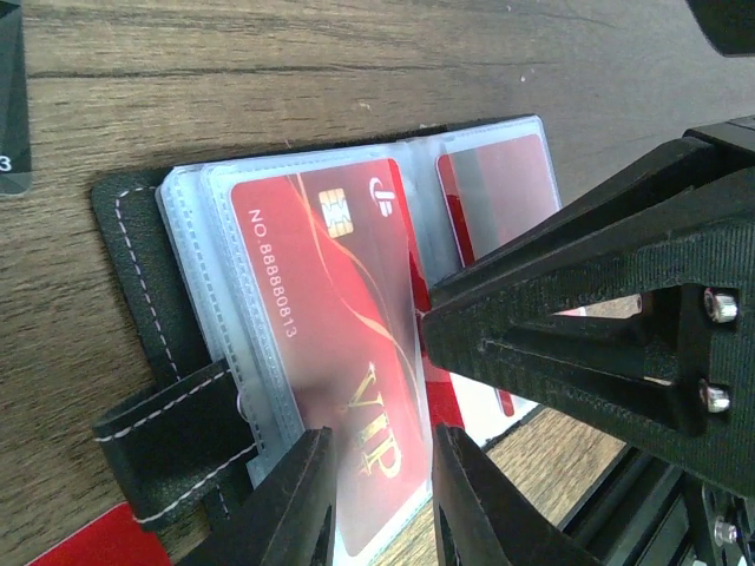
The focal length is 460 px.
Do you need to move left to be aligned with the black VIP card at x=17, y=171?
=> Yes.
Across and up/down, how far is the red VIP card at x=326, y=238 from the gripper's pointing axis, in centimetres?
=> Left: 1.4 centimetres and up: 3.6 centimetres.
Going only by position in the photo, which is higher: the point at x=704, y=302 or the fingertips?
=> The point at x=704, y=302.
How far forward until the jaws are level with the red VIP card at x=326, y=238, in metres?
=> Roughly 0.031 metres.
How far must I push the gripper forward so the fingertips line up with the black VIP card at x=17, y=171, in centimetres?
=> Roughly 1.2 centimetres.
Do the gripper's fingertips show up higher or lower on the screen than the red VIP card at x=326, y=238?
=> Lower.
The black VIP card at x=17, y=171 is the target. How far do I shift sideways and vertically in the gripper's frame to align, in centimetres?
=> Left: 6.7 centimetres and up: 5.6 centimetres.
